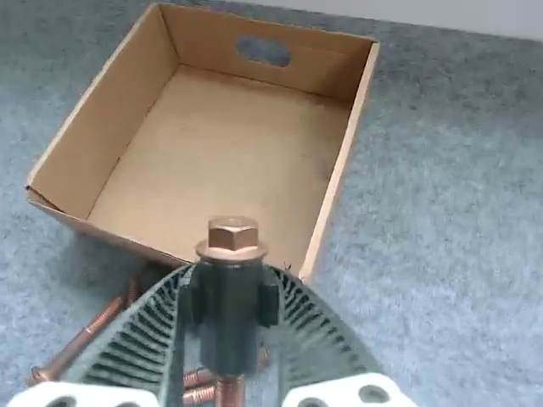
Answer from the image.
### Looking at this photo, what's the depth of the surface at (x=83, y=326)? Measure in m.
Approx. 0.285 meters.

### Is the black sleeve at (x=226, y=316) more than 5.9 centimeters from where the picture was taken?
Yes.

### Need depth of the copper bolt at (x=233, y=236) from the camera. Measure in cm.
Approx. 11.1 centimeters.

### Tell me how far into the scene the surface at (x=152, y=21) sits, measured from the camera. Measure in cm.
Approx. 34.1 centimeters.

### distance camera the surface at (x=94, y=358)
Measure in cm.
Approx. 8.3 centimeters.

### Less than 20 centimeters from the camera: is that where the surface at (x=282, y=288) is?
Yes.

